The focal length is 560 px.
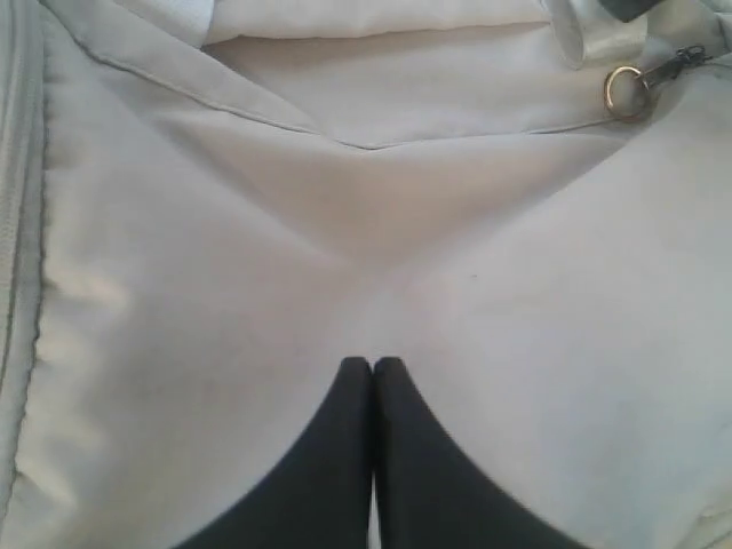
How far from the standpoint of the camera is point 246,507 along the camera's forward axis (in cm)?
6.7

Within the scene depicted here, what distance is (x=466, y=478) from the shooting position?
74mm

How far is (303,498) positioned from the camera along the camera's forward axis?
6.9cm

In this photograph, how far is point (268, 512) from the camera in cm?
6.5

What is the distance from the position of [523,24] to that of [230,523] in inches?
11.51

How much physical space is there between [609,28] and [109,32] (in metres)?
0.234

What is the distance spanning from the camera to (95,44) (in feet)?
0.851

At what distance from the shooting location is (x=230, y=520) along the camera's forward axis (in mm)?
64

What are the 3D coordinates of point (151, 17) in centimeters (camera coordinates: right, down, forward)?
(-9.9, -10.8, 26.5)

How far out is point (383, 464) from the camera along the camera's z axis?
0.087 m

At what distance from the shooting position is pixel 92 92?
25.0cm

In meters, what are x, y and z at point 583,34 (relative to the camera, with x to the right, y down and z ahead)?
(0.107, -0.104, 0.277)

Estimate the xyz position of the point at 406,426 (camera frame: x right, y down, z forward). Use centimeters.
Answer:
(0.7, 2.7, 8.7)

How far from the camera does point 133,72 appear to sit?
0.841 ft
